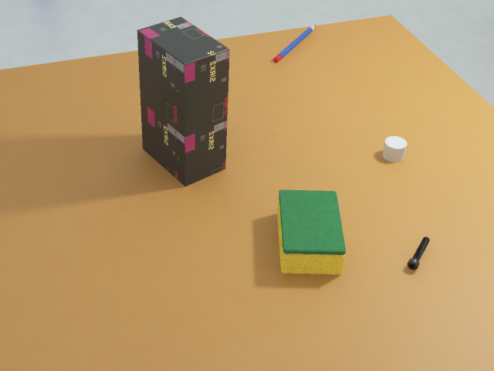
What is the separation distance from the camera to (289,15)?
2794mm

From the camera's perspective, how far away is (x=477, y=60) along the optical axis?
102.32 inches

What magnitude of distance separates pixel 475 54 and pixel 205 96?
6.381ft

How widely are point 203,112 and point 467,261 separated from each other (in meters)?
0.341

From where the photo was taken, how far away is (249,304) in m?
0.810

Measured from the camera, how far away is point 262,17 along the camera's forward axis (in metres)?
2.775

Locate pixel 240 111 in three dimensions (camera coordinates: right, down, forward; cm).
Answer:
(-0.9, -10.2, 109.0)

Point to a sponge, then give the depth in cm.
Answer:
(310,233), 84.6 cm

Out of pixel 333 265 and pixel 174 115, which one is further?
pixel 174 115

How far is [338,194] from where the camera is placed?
3.139ft

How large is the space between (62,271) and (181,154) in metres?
0.199

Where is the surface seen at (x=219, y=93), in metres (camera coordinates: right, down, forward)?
(-0.032, -0.105, 0.907)

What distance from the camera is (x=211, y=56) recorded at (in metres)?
0.868

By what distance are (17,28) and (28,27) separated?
0.123 ft

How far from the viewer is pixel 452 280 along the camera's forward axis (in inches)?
33.47

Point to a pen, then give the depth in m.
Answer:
[293, 44], 1.232 m

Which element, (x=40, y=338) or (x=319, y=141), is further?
(x=319, y=141)

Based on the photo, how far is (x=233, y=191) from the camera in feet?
3.125

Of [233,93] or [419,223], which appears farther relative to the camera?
[233,93]
